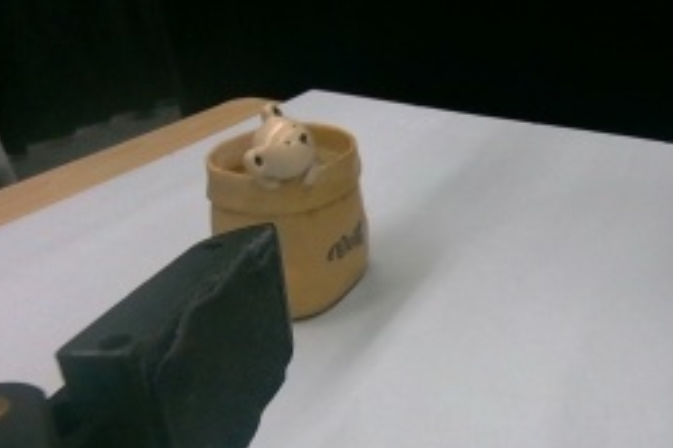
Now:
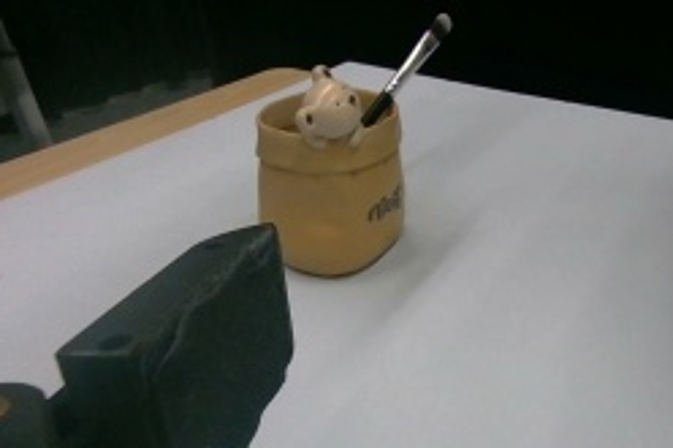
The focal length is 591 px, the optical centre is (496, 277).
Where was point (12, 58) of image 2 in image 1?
out of view
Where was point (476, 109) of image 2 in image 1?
[445, 134]
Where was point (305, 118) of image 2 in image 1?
[253, 159]
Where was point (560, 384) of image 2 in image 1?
[537, 429]
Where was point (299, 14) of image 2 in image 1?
[267, 41]
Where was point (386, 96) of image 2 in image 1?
[341, 131]
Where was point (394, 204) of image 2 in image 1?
[356, 241]
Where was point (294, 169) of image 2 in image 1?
[247, 211]
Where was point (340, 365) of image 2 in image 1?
[302, 420]
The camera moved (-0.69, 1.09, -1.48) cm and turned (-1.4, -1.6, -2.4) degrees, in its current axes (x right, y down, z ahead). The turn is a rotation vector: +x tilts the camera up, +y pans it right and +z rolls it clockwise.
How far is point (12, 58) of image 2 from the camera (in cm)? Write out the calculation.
Match in image 1: out of view, so can't triangulate
Estimated depth ≈ 144.2 cm
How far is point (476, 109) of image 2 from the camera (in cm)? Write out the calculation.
Match in image 1: (445, 134)
Lens distortion: small
With the camera's turn undone = (445, 134) rotated by (1.4, 1.6, 2.4) degrees = (468, 117)
Disparity in x = 468 − 476 = -8 px, too small to triangulate
Estimated depth ≈ 56.5 cm
